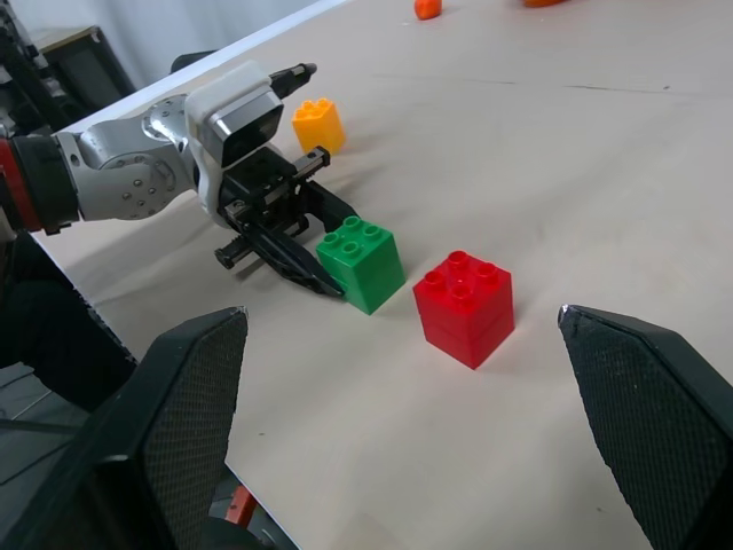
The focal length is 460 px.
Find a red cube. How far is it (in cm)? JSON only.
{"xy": [464, 297], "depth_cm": 17.9}
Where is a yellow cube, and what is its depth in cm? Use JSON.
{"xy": [316, 125], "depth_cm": 37.7}
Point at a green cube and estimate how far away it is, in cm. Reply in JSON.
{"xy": [360, 257], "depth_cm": 22.8}
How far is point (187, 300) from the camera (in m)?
0.300
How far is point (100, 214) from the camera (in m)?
0.294
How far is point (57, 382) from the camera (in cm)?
89.4
